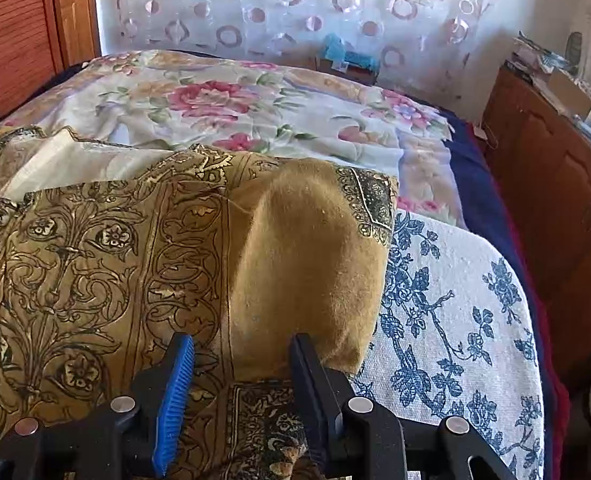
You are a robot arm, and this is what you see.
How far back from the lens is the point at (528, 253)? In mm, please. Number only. 1170
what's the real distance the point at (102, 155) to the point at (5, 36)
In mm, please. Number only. 993
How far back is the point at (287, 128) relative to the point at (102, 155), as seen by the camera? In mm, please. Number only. 615
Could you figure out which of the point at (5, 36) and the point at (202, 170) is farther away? point at (5, 36)
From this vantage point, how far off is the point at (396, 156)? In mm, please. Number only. 795
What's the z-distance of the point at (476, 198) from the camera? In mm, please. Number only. 748
